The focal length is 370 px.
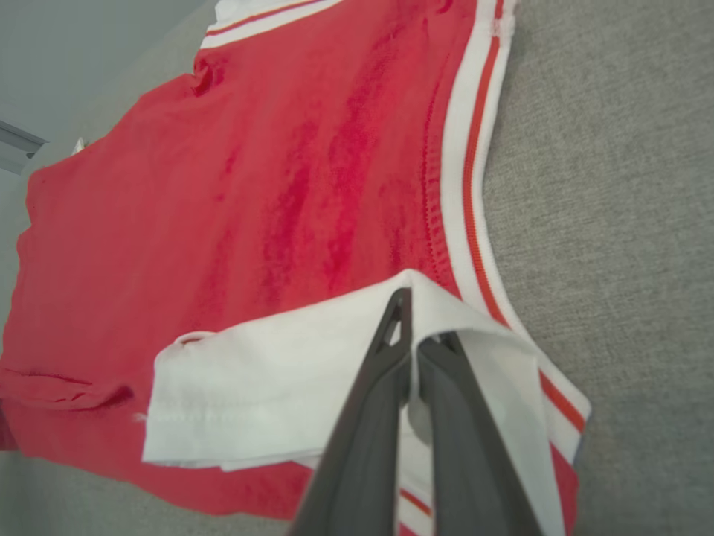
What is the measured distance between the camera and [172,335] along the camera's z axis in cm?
19.5

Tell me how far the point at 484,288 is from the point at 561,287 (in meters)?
0.02

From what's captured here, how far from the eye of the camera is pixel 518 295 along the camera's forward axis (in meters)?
0.11

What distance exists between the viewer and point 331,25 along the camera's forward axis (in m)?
0.18

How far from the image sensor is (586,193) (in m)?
0.11

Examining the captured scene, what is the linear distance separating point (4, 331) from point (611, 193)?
1.468 ft

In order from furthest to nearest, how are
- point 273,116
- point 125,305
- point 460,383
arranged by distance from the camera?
point 125,305 > point 273,116 > point 460,383

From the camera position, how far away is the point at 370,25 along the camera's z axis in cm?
16.1

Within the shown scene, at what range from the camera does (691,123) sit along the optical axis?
96 mm

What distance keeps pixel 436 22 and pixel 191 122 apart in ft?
0.53

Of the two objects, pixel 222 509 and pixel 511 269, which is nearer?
pixel 511 269

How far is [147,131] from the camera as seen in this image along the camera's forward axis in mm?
261

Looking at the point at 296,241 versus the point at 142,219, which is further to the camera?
the point at 142,219

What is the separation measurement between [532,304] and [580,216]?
1.25 inches

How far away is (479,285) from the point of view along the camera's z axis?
0.12m

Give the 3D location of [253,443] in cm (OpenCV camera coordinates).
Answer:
(-3.8, 6.5, 14.0)

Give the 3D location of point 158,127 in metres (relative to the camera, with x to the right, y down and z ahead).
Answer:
(-0.130, -0.092, 0.254)

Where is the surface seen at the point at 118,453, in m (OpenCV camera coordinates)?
(-0.126, 0.099, 0.205)

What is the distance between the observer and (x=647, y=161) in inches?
3.96

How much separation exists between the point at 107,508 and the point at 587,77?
0.31 m

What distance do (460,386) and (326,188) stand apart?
0.11 meters

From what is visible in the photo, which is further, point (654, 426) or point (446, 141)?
point (446, 141)

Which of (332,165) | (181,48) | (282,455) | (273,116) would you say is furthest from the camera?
(181,48)
